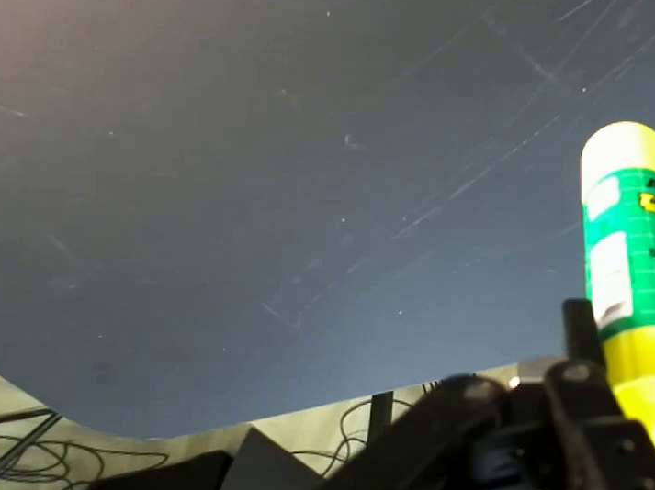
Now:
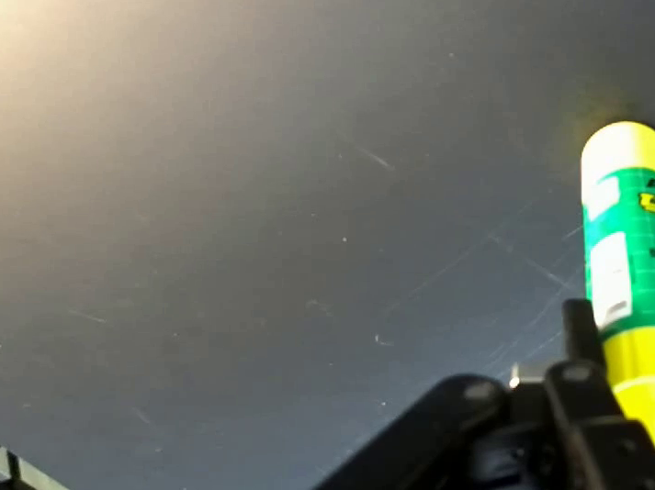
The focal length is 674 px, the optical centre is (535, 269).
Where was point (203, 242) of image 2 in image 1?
[163, 11]
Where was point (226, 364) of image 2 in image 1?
[170, 173]
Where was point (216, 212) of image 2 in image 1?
out of view
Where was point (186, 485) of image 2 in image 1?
[103, 330]
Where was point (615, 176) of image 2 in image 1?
moved
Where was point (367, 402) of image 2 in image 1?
[326, 218]
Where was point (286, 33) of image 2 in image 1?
out of view
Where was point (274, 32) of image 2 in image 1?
out of view
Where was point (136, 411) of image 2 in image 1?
[51, 236]
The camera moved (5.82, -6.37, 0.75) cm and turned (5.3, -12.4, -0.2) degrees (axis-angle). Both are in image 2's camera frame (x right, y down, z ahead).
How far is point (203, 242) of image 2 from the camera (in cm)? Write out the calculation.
In image 1: (163, 11)
Lens distortion: small
Corrected for the turn = (163, 11) rotated by (-5.3, 12.4, 0.2) degrees = (344, 98)
Shift in y = 98 − 242 = -144 px
Pixels from centre = 98 − 269 = -171 px
Depth = (focal length × move down − pixels from centre × move ahead) / shift = (674 × (-6.37) − (-171) × 0.75) / (-144) = (-4293.38 − (-128.25)) / (-144) = -4165.13 / (-144) = 28.9 cm
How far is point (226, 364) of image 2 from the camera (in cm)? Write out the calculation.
In image 1: (170, 173)
Lens distortion: small
Corrected for the turn = (170, 173) rotated by (-5.3, 12.4, 0.2) degrees = (344, 241)
Shift in y = 241 − 364 = -123 px
Pixels from centre = 241 − 269 = -28 px
Depth = (focal length × move down − pixels from centre × move ahead) / shift = (674 × (-6.37) − (-28) × 0.75) / (-123) = (-4293.38 − (-21)) / (-123) = -4272.38 / (-123) = 34.7 cm
